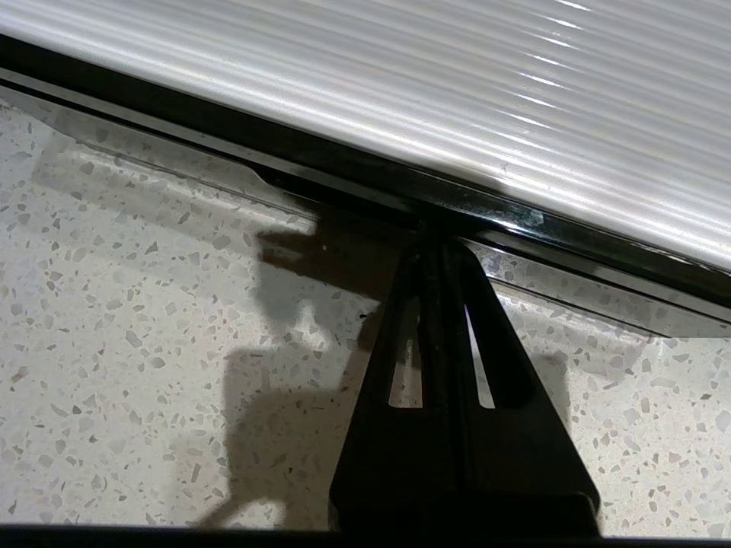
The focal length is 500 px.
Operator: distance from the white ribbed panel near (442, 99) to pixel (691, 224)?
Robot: 6.0 cm.
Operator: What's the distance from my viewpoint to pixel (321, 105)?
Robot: 10.9 cm.
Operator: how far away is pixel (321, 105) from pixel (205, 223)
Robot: 9.0 cm.
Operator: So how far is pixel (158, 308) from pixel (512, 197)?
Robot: 13.2 cm.
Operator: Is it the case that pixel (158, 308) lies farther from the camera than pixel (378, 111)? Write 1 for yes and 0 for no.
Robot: 1
